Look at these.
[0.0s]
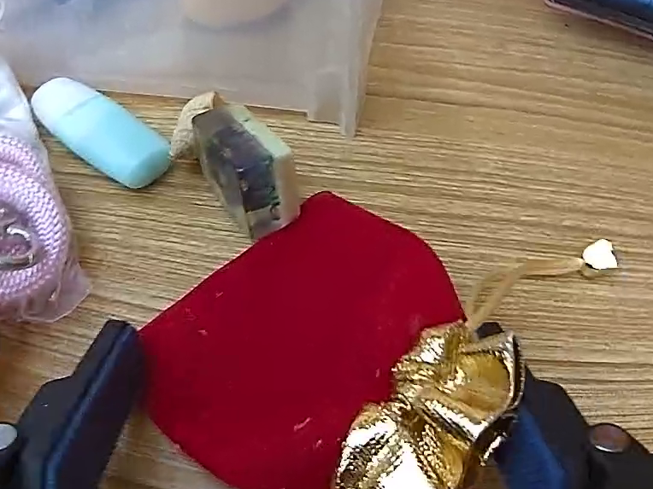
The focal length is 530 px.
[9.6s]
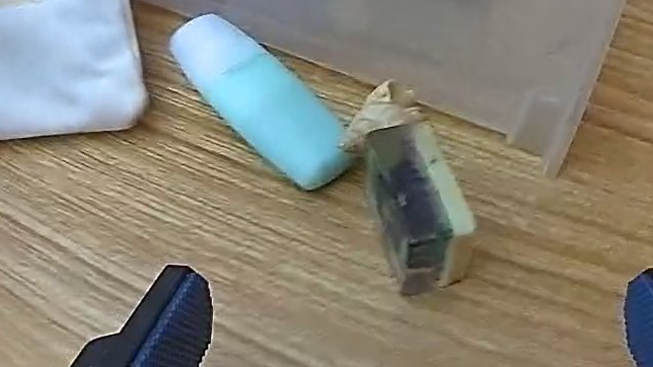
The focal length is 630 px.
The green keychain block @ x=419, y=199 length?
0.041 m
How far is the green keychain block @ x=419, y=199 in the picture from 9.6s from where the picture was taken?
0.143 m
